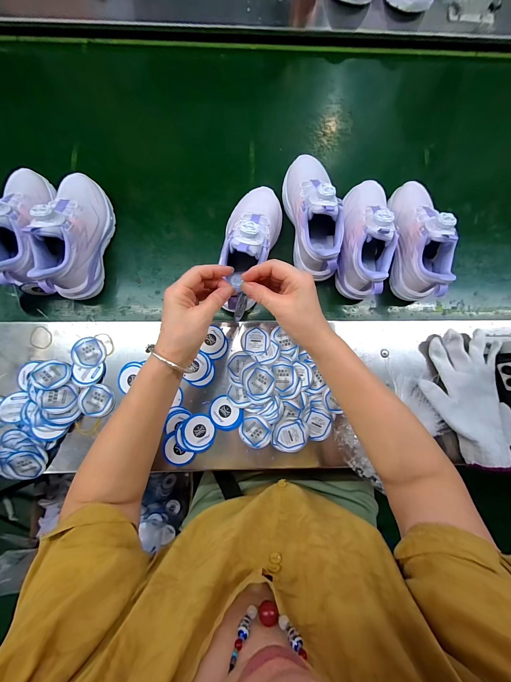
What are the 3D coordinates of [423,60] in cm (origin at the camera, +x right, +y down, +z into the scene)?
(34.1, -56.7, 52.5)

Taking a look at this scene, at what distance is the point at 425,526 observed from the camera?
241mm

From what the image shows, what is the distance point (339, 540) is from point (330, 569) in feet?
0.13

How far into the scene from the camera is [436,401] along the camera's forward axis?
399 millimetres

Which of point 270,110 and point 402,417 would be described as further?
point 270,110

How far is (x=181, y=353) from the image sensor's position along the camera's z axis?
0.29 m

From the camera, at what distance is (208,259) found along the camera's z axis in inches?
18.57

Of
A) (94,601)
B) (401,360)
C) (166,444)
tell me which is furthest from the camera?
(401,360)

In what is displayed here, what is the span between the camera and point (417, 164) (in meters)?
0.51

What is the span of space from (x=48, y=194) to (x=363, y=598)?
2.191 feet

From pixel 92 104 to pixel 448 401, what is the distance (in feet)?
2.69

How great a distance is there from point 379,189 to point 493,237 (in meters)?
0.25

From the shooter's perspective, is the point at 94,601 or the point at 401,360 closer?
the point at 94,601

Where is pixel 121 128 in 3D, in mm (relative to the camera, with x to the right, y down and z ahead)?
(-251, -399, 488)

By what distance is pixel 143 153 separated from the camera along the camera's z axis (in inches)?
18.97

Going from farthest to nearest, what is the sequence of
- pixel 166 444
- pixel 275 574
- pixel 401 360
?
pixel 401 360
pixel 166 444
pixel 275 574

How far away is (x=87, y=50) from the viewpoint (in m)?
0.50

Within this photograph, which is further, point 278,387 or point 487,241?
point 487,241

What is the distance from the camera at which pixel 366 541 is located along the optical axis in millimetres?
276

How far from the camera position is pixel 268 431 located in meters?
0.40

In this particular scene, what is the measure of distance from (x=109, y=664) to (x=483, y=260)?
715mm

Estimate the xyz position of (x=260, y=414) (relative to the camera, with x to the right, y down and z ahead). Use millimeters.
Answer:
(8, 115, 405)

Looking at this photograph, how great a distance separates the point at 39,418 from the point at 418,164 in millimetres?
791
